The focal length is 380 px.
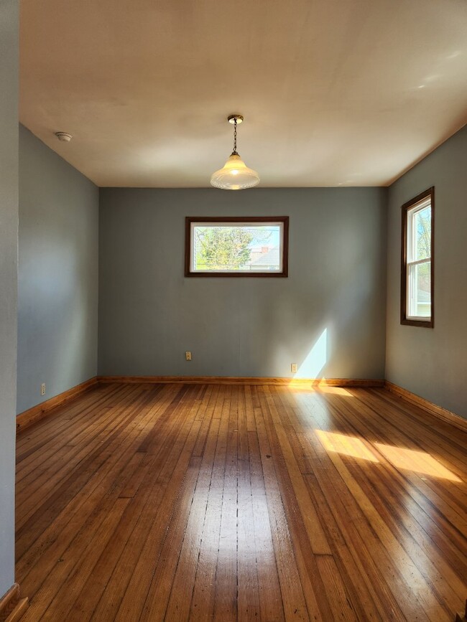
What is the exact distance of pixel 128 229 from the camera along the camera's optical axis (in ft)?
19.0

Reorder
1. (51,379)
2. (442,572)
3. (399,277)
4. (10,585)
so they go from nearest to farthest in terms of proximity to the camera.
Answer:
(10,585) → (442,572) → (51,379) → (399,277)

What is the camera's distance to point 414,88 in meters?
3.04

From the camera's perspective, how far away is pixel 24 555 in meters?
1.69

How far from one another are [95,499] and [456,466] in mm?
2477

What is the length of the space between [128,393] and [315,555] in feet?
12.5

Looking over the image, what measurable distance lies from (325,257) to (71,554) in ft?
16.0

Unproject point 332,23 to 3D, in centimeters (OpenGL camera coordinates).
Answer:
(61, 178, -235)

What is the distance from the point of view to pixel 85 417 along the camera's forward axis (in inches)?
155

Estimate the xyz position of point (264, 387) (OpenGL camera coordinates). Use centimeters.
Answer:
(45, -112, -551)

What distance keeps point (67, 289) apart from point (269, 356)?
116 inches

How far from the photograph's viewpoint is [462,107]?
3.31 m

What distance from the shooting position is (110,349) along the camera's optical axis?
5.77 metres

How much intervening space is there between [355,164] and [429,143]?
0.89 m

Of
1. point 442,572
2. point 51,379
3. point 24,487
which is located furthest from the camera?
point 51,379

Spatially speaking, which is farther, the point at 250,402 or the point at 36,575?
the point at 250,402

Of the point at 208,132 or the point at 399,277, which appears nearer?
the point at 208,132

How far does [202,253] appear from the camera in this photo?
5812 millimetres

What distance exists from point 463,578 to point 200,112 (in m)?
3.67

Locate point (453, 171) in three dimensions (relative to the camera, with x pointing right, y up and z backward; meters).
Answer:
(2.25, 1.43, -3.88)

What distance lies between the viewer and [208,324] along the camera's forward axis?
18.9ft

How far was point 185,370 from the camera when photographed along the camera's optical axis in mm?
5738

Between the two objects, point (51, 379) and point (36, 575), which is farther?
point (51, 379)
